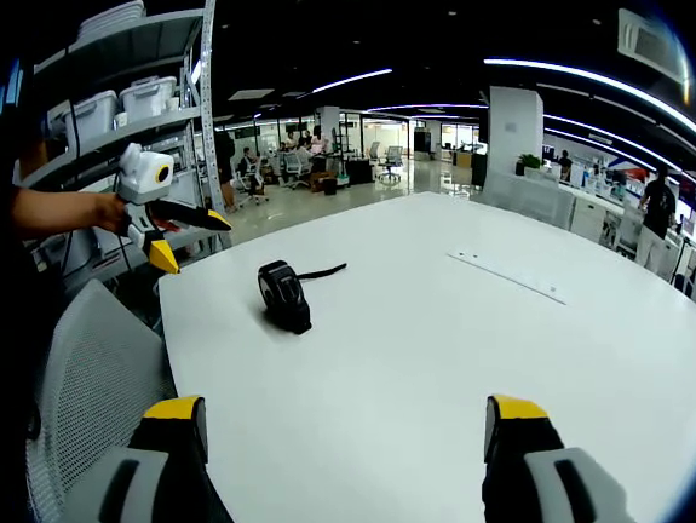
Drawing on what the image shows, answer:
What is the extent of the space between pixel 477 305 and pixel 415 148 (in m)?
6.122

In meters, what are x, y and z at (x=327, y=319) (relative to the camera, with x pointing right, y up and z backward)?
(-0.031, -0.086, -0.376)

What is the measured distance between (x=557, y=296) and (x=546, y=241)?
13.83 inches

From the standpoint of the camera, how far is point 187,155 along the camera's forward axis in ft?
4.378

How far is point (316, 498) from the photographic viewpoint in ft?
0.483

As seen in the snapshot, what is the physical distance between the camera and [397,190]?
4.557 meters

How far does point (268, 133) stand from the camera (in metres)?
5.526

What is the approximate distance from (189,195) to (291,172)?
13.991 ft

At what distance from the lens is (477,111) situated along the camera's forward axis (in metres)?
4.753

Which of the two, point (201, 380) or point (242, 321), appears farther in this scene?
point (242, 321)

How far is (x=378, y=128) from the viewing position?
5569mm

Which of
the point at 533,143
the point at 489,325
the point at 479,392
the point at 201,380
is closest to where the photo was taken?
the point at 479,392

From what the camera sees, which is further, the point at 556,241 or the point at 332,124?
the point at 332,124

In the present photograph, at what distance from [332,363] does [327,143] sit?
5751mm

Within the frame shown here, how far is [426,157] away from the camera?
5551 mm

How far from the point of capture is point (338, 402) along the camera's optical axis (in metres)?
0.245

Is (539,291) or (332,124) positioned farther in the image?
(332,124)

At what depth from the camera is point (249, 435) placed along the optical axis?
204 mm

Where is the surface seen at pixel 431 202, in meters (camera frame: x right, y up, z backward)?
(0.340, 0.244, -0.992)

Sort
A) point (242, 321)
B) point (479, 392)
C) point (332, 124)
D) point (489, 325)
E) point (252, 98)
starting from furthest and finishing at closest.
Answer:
1. point (332, 124)
2. point (252, 98)
3. point (242, 321)
4. point (489, 325)
5. point (479, 392)

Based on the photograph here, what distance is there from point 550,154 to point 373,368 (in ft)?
22.368

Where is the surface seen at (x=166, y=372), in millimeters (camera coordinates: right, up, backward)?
(-287, -168, -299)

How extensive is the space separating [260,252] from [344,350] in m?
0.393
